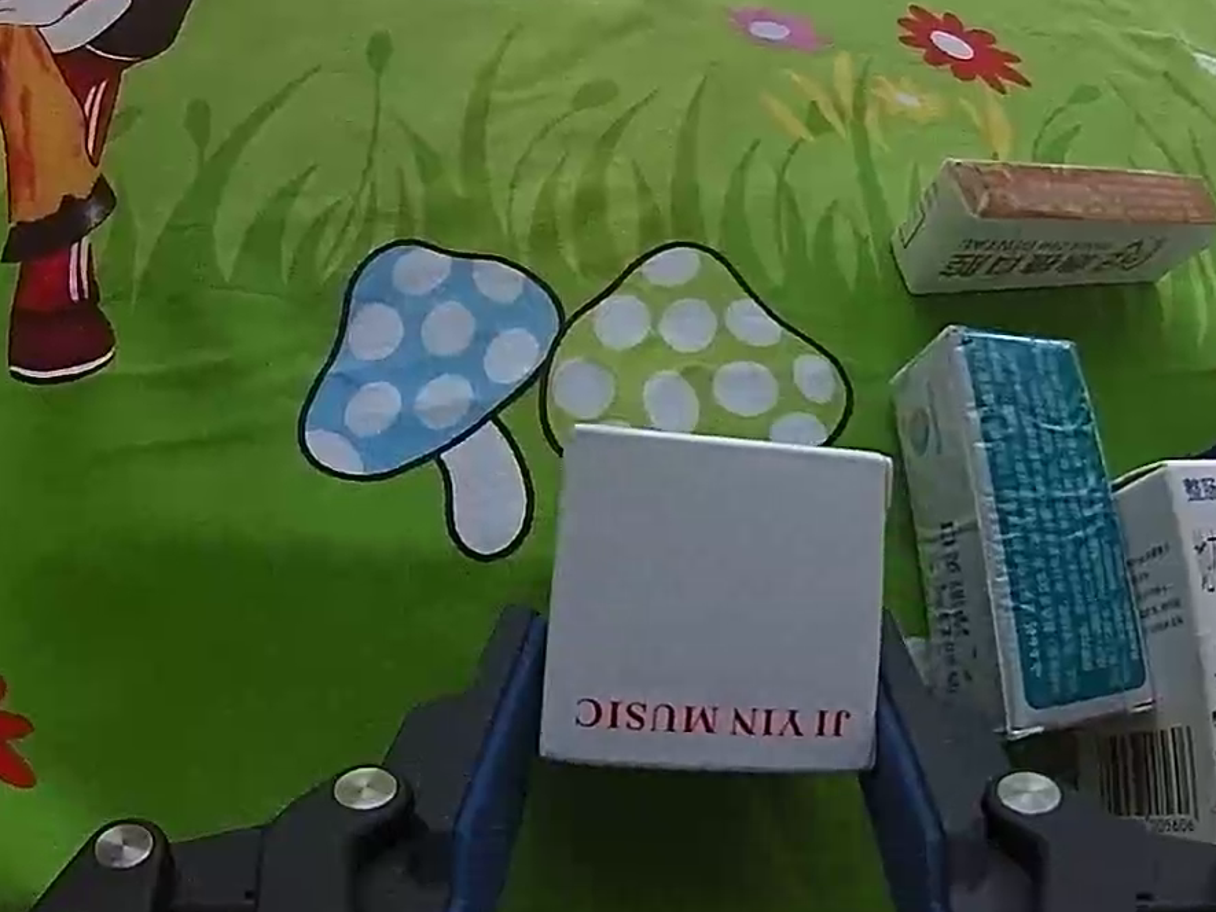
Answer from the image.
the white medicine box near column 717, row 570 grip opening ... 3.9 cm.
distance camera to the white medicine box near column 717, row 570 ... 9.8 cm.
